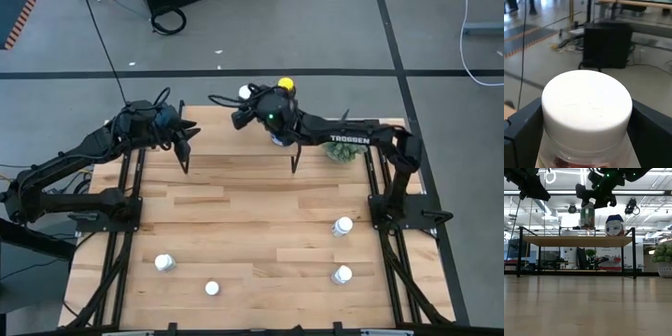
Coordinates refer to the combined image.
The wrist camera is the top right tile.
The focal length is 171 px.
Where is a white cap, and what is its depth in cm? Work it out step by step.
Position in the image: (586, 105)
Edge pixels: (543, 111), (631, 111)
Size in the image = 631 − 543 = 88 px
Physical size ≈ 4.5 cm
Distance from the camera = focal length × physical size / size in the image = 171 × 4.5 / 88 = 8.7 cm
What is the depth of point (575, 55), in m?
2.615
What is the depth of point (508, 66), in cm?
235.4
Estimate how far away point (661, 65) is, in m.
2.374
